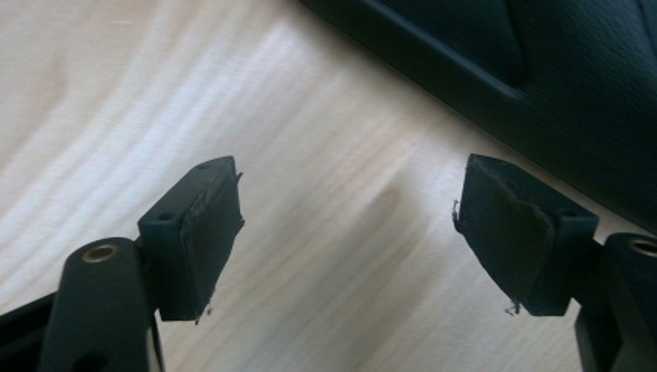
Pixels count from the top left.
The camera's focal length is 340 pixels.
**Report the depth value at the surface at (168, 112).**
Approx. 12.9 cm

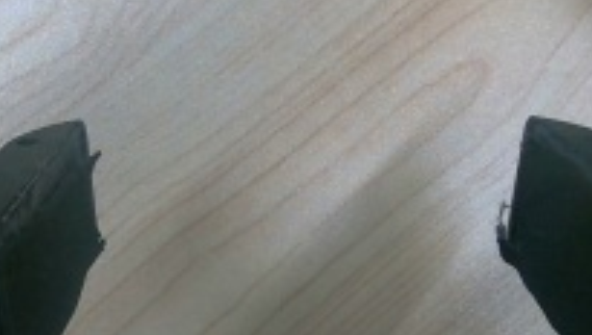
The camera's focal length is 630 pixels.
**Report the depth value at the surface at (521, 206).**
Approx. 10.2 cm

